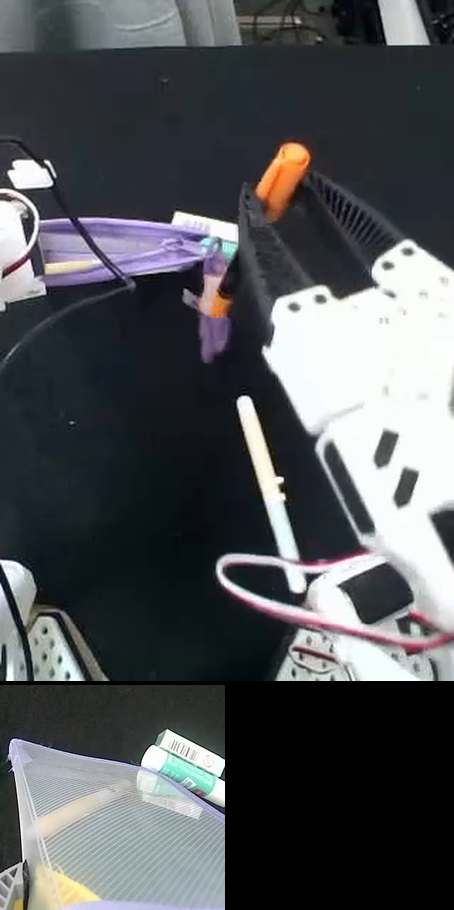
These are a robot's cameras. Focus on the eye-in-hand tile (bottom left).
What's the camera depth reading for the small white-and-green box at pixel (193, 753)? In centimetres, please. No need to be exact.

Somewhere near 29 cm.

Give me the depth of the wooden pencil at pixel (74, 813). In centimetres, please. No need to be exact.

22 cm, roughly.

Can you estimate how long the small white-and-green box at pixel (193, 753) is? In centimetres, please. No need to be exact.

Best guess, 6 cm.

